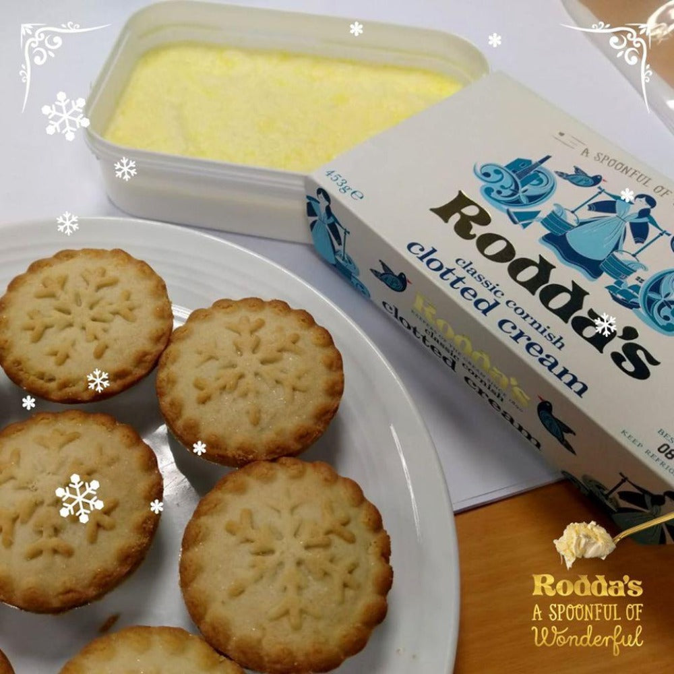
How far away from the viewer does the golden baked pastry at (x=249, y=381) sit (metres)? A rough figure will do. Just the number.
0.39

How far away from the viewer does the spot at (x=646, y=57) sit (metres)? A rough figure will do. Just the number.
0.53

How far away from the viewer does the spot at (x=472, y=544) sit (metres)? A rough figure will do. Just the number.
0.40

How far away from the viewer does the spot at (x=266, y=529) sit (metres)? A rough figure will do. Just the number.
0.36

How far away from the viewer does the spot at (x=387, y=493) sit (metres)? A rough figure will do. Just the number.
0.39

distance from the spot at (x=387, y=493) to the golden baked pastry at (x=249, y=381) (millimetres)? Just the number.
64

